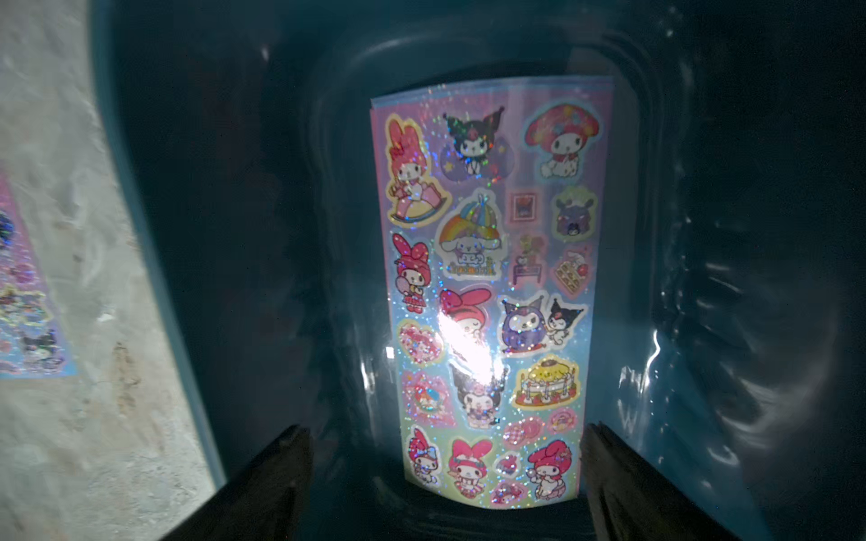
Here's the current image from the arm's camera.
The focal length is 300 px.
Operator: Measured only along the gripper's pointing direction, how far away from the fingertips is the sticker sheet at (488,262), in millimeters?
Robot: 41 mm.
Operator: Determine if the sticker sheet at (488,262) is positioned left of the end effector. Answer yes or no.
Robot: No.
